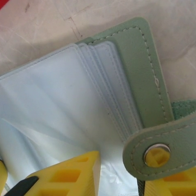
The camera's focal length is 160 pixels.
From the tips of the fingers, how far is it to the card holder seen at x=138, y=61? about 57 millimetres
